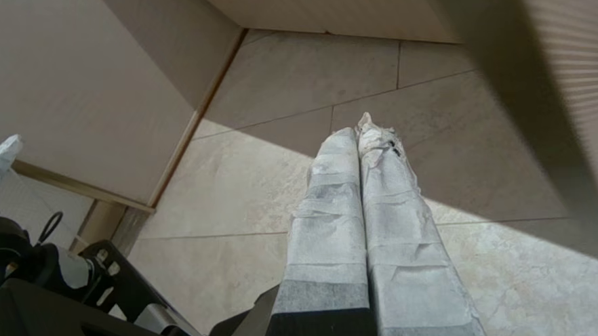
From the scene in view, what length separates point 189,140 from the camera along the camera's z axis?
1.543 m

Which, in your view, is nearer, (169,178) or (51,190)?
(51,190)

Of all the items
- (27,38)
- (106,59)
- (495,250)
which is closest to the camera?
(495,250)

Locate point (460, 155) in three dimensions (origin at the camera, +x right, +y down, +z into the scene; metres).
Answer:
(0.333, -0.026, 0.880)

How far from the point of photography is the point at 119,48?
1.314 meters

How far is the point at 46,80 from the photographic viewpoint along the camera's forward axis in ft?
3.965

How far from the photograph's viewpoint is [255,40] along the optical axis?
4.977ft

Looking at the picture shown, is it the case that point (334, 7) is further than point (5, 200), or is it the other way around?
point (5, 200)

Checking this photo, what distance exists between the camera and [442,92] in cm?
96.3

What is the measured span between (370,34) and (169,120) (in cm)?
75.2

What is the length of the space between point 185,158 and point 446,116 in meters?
0.923

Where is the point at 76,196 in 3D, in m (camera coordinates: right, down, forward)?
(-0.698, 0.089, 1.407)

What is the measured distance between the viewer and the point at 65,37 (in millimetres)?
1210

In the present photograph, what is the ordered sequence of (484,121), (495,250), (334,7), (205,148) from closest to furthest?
(495,250), (484,121), (334,7), (205,148)

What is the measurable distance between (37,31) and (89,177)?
43.8 centimetres

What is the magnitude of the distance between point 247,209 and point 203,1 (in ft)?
2.352

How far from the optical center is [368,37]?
46.25 inches

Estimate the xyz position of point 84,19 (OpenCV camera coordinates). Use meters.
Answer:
(-0.592, -0.410, 1.229)

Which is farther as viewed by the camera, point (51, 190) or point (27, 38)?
point (51, 190)

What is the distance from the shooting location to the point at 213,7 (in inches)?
57.64

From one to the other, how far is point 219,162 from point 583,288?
1.026 metres

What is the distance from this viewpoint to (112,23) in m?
1.280

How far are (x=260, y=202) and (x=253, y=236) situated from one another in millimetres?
94
